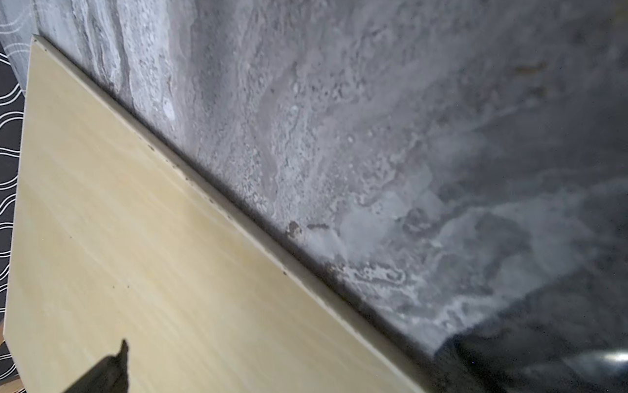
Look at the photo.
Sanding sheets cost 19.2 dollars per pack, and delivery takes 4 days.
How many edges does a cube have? A cube has 12 edges.
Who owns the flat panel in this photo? The photo can't tell me who owns it.
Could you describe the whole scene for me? A pale, cream-yellow board with a straight edge lies diagonally against a grey, marbled surface with swirling streaks. At the far left there is a dark material with light curved lines. Dark shapes poke in along the bottom, and the one at the lower right has a shiny highlight.
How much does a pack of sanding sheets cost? A pack of sanding sheets costs 19.2 dollars.
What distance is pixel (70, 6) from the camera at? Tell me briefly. It's about 15.8 cm away.
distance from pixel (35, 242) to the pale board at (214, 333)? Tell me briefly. Just about 25.0 cm.
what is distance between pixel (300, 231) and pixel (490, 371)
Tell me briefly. Estimated: 6.4 cm.
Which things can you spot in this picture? I can see a pale yellowish board, a grey marbled surface, a dark patterned material with light curved lines, and some dark shapes along the lower edge.
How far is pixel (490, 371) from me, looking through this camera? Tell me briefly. 8.9 cm or so.
